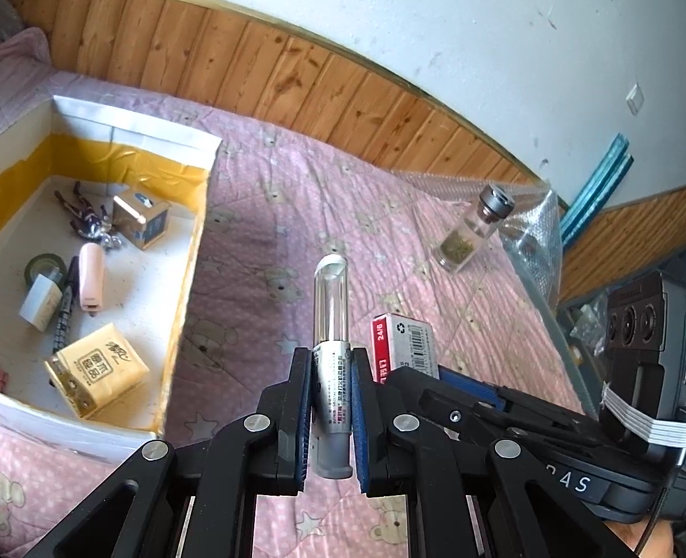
the depth at pixel column 191, row 210 in cm? No need to be exact. Use a full sentence.
The distance from the camera to pixel column 191, row 210 is 36 cm.
the depth at pixel column 430, row 71 in cm? No need to be exact. Use a full sentence.
The distance from the camera to pixel column 430, row 71 is 63 cm.
the depth at pixel column 312, row 516 in cm? No need to be exact. Use a full sentence.
The distance from the camera to pixel column 312, row 516 is 24 cm.
the depth at pixel column 406, row 0 in cm? No need to be exact. Use a full sentence.
The distance from the camera to pixel column 406, row 0 is 50 cm.
the depth at pixel column 284, row 543 in cm? No need to be exact. Use a full sentence.
The distance from the camera to pixel column 284, row 543 is 21 cm.
the depth at pixel column 127, row 304 in cm? No need to be exact. Use a full sentence.
The distance from the camera to pixel column 127, row 304 is 27 cm.
